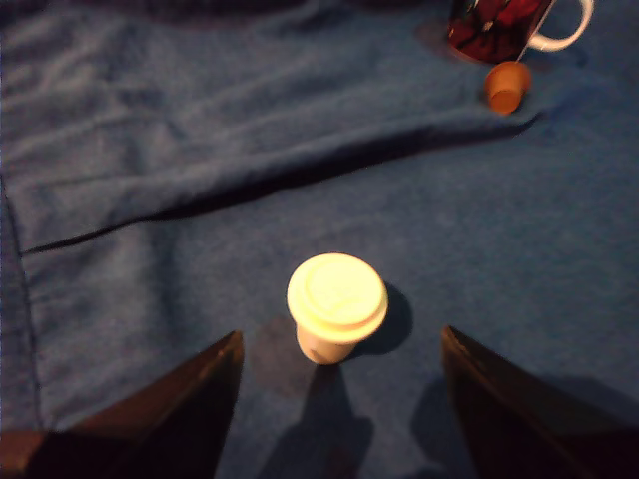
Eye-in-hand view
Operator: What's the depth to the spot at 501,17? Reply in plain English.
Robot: 34.6 centimetres, roughly.
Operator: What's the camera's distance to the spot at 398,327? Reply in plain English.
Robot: About 19.8 centimetres.
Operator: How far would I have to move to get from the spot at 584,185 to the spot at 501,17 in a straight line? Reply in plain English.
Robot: Estimated: 15.2 centimetres.
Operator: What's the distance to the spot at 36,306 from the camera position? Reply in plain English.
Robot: 17.3 centimetres.
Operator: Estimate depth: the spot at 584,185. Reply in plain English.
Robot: Estimated at 28.4 centimetres.
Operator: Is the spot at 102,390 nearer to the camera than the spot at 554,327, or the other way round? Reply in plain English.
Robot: Looks like the spot at 102,390.
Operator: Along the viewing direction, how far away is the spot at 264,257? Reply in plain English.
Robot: The camera is 20.9 centimetres from the spot at 264,257.
